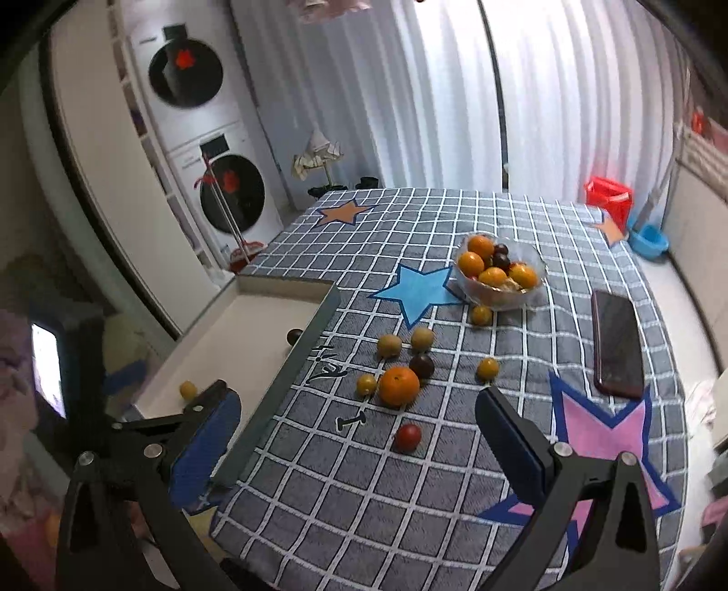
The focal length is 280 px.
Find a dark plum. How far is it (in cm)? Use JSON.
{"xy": [421, 365], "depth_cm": 26.9}
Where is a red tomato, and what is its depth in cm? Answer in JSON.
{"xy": [407, 438], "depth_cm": 22.3}
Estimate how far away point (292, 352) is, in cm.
30.4
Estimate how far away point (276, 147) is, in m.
1.805
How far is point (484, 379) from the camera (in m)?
0.258
